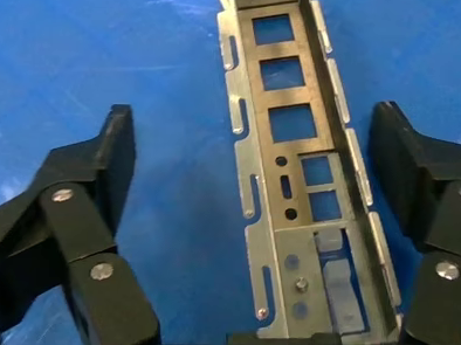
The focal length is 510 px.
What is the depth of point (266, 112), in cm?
17.1
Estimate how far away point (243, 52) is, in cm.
18.4
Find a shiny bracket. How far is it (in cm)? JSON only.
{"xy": [325, 291], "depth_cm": 13.7}
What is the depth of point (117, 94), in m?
0.19
